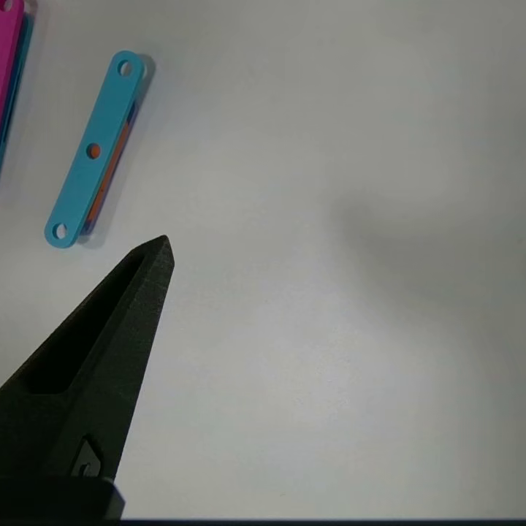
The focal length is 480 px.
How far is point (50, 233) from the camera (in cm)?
27.2
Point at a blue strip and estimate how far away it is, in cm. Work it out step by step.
Position in the image: (121, 86)
Edge pixels: (57, 247), (134, 53)
Size in the image = √((134 − 57)² + (247 − 53)²) = 209 px
Real size ≈ 11.8 cm
Depth = focal length × real size ÷ size in the image = 480 × 11.8 ÷ 209 = 27.1 cm
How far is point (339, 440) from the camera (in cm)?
25.4
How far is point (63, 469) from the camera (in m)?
0.069
